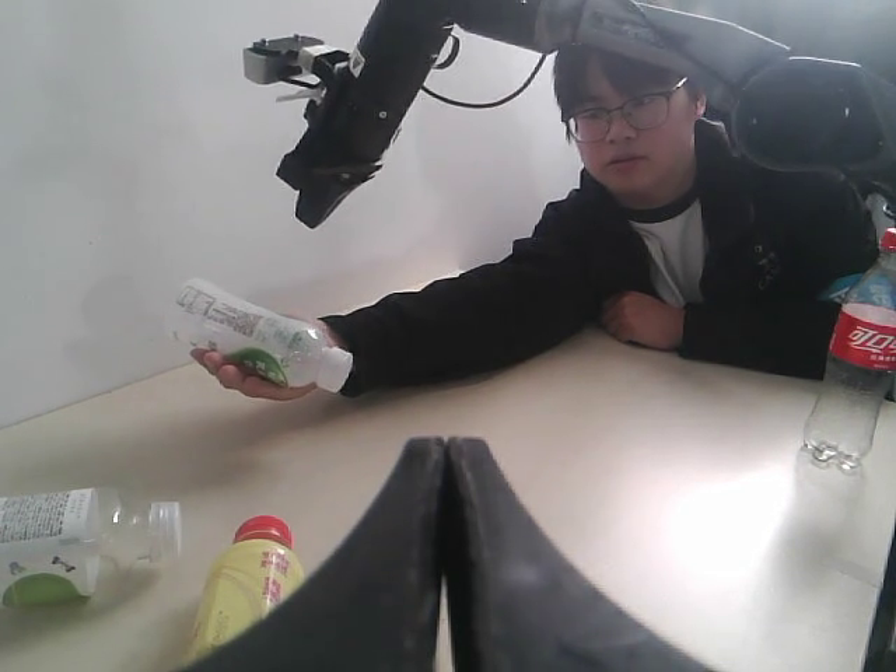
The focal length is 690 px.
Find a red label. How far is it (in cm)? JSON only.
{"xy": [865, 343], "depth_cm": 62.0}
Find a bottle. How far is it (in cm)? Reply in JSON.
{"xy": [58, 535], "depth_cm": 45.2}
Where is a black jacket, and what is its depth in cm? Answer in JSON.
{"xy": [786, 231], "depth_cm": 84.7}
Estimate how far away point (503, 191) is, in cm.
129.4
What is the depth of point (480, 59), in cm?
110.8
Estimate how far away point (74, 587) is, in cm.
46.1
